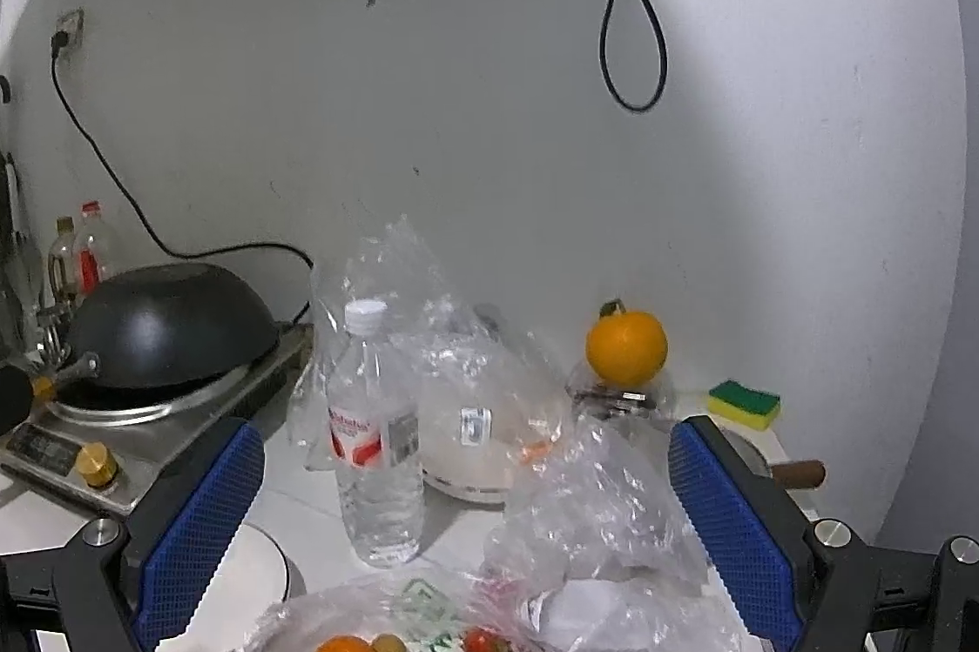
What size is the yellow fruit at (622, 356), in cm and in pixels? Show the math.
Actual span ≈ 8.9 cm
Endpoints: (611, 384), (641, 310)
Span in the image = √((641 − 611)² + (384 − 310)²) = 80 px
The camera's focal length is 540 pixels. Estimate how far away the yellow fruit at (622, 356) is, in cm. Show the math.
Distance = focal length × actual span ÷ span in the image = 540 × 8.9 ÷ 80 = 60.1 cm
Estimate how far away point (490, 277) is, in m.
0.70
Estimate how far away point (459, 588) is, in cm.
33.4
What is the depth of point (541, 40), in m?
0.62
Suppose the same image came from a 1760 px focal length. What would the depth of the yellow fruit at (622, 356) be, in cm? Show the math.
Distance = focal length × actual span ÷ span in the image = 1760 × 8.9 ÷ 80 = 195.8 cm
